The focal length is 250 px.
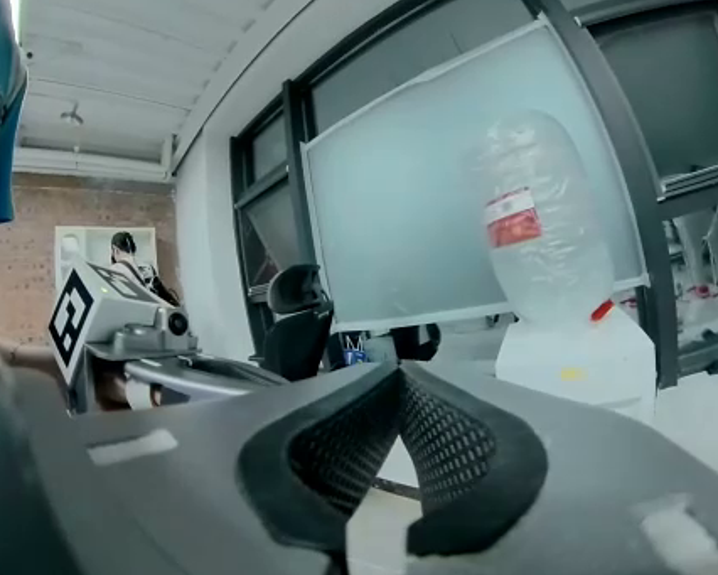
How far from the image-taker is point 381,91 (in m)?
1.190

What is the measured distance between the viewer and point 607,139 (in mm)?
545

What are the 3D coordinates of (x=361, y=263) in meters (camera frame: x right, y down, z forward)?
(0.012, -0.129, 1.411)

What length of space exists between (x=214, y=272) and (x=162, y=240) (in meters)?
1.226

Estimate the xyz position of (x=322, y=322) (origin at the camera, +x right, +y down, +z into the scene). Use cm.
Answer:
(-14.8, 14.5, 105.8)

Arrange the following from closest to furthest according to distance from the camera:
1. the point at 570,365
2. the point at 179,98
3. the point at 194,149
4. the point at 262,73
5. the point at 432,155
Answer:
1. the point at 570,365
2. the point at 432,155
3. the point at 262,73
4. the point at 179,98
5. the point at 194,149

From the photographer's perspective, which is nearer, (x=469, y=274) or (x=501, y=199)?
(x=501, y=199)

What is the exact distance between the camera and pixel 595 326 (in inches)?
14.40

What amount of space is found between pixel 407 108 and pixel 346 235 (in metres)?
0.764

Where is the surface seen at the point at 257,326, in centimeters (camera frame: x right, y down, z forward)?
(-86.5, 34.0, 217.1)

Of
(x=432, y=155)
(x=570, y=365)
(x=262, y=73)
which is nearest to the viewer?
(x=570, y=365)

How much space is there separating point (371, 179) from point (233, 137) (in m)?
1.734

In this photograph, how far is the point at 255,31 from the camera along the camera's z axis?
3.821 feet

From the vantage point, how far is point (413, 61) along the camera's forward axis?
40.50 inches

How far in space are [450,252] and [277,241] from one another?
52.86 inches

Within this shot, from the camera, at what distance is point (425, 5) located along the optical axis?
0.871m

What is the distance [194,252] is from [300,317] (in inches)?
75.77

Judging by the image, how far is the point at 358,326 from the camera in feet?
4.953

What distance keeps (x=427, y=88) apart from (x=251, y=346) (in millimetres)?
2222

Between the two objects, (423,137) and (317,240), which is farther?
(317,240)

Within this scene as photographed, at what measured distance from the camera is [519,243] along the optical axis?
41.2cm

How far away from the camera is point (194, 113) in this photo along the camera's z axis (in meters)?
1.883

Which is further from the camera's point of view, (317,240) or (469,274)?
(317,240)
